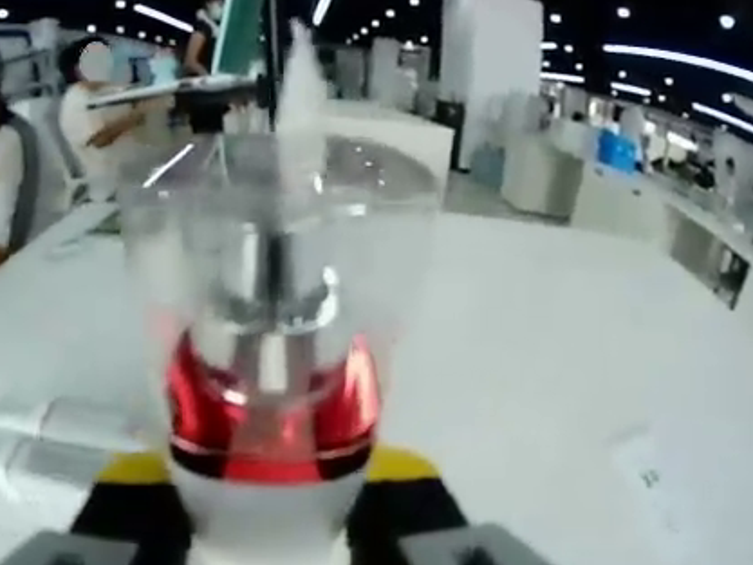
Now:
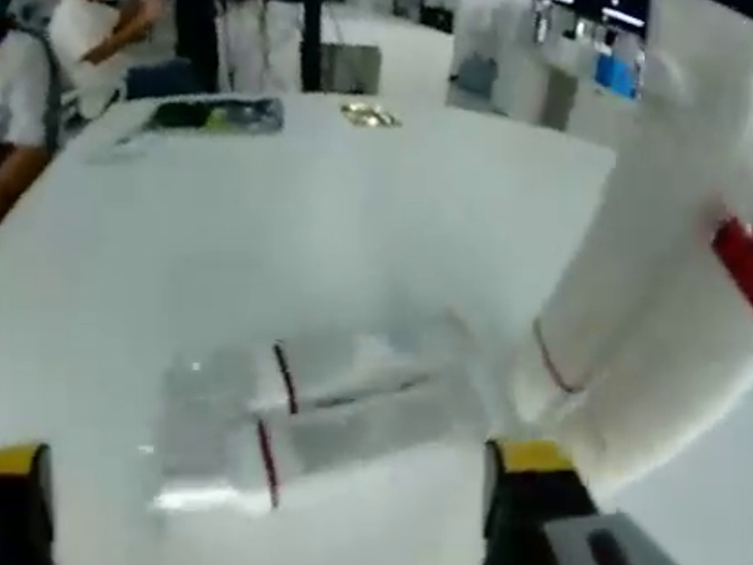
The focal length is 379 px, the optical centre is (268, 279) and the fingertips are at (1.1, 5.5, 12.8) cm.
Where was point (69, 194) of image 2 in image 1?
[16, 284]
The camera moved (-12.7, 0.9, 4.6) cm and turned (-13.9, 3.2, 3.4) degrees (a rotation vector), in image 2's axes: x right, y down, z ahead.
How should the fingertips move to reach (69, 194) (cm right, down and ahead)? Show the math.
In image 1: (16, 284)
Lens distortion: too large to triangulate
Depth by eye ≈ 27.6 cm
Right of the camera ≈ -16.4 cm
Down from the camera ≈ -7.1 cm
From the fingertips = (right, down, depth) - fingertips = (-16.4, -7.1, 27.6) - (1.1, 5.5, 12.8) = (-17.5, -12.6, 14.8) cm
Between the fingers? no
